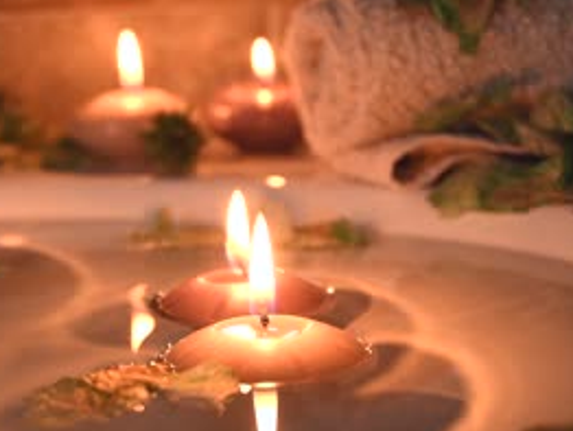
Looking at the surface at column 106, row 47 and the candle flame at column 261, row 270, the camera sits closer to the candle flame at column 261, row 270.
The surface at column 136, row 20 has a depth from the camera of 726 mm.
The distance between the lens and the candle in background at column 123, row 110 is 668 mm.
